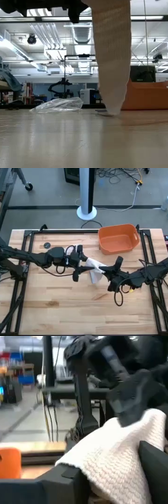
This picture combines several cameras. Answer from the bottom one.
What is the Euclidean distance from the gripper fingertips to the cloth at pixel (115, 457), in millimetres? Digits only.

23

